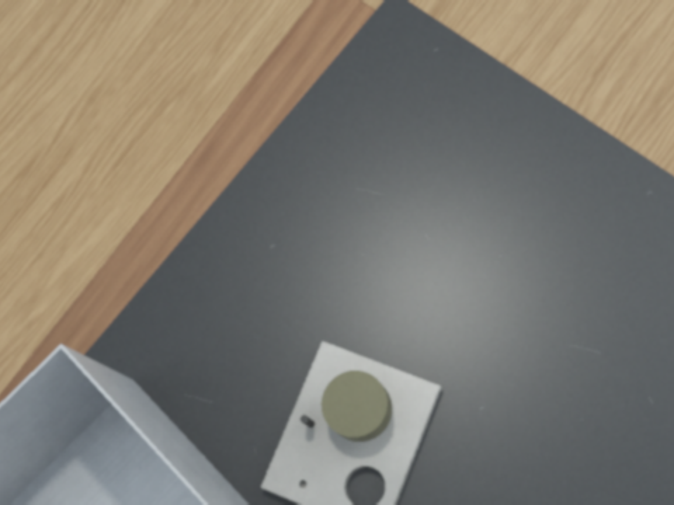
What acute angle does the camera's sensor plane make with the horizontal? 19°
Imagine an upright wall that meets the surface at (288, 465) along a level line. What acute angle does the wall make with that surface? 90°
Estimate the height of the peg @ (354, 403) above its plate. 23 millimetres
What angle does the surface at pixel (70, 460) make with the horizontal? 0°
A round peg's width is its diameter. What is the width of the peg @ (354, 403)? 40 millimetres
